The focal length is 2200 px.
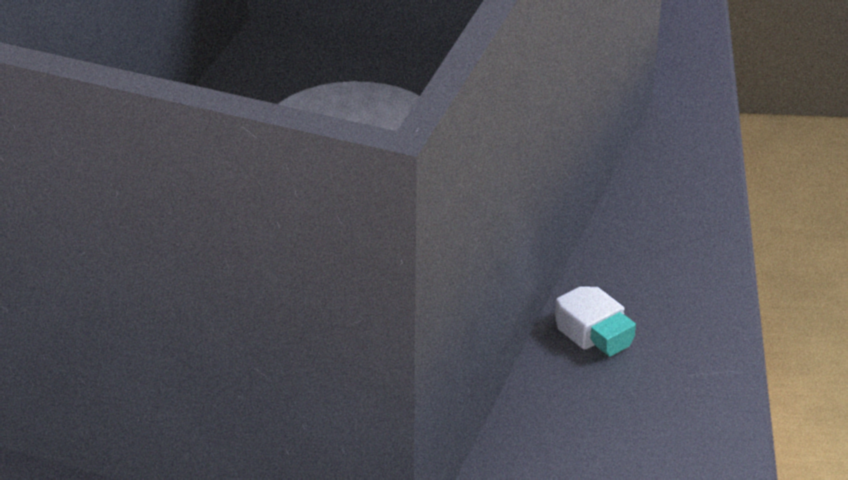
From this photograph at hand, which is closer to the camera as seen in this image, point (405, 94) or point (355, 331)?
point (355, 331)

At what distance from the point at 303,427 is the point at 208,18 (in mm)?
292

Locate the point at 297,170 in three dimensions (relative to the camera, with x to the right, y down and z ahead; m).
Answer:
(-0.038, -0.021, 0.663)

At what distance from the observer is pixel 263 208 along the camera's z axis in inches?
26.65

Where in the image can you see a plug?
(594,320)

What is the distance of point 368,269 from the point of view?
0.676 m

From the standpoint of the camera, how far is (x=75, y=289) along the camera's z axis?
2.389ft

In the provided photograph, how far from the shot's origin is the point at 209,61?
978 mm

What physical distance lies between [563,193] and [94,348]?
0.657 feet

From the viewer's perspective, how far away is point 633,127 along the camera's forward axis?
944mm

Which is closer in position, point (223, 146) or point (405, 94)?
point (223, 146)

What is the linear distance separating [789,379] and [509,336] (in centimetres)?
137.5

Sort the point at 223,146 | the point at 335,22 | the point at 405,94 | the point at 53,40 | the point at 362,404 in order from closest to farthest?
1. the point at 223,146
2. the point at 362,404
3. the point at 53,40
4. the point at 405,94
5. the point at 335,22

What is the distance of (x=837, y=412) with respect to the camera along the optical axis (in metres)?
2.105

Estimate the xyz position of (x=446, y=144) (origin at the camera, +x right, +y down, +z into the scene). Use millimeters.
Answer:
(7, -29, 671)

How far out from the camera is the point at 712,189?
917 mm

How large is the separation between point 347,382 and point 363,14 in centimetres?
31.5

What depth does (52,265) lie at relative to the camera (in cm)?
72.5
